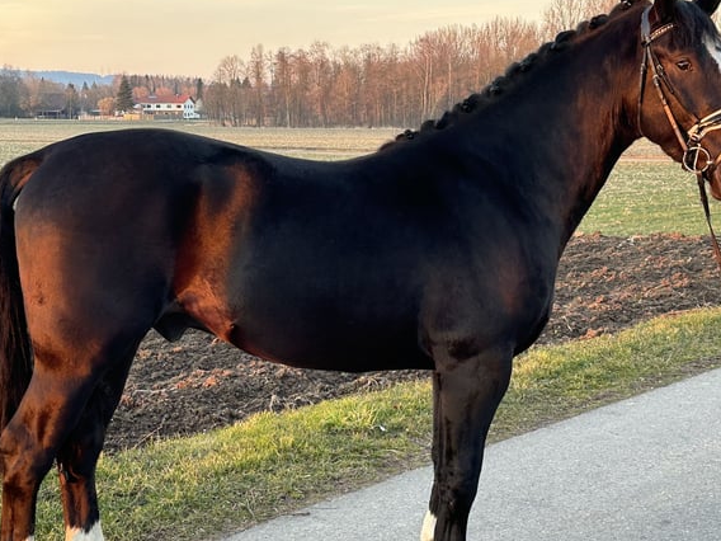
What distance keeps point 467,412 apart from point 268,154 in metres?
1.29

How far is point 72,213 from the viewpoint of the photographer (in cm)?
290

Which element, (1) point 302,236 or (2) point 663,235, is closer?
(1) point 302,236

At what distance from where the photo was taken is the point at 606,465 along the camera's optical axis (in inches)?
184

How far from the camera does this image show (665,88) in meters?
3.10

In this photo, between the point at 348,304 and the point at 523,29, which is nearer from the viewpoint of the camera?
the point at 348,304

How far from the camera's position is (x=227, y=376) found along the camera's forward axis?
22.4 feet

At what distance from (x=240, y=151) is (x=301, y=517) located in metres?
1.91

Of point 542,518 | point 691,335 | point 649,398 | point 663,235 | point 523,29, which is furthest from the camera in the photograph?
point 523,29

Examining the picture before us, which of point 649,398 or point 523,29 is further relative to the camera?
point 523,29

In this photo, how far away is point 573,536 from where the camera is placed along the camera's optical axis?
149 inches

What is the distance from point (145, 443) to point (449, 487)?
2792 millimetres

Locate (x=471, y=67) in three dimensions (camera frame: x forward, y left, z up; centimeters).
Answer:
(5013, -690, 1257)

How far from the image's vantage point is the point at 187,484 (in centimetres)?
420

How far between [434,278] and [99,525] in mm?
1741

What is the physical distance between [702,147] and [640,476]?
2.23 meters

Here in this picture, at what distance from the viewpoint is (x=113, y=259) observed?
2884 millimetres

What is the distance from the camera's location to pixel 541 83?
3356 mm

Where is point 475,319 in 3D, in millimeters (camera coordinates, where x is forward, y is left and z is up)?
(3007, -434, -185)

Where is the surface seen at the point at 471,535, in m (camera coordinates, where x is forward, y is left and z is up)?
(3.82, -0.54, -1.29)

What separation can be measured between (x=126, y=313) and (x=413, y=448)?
2542 mm

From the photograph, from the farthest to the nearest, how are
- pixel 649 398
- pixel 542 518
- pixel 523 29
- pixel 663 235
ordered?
pixel 523 29 > pixel 663 235 > pixel 649 398 > pixel 542 518

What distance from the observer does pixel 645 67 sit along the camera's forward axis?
10.3 ft
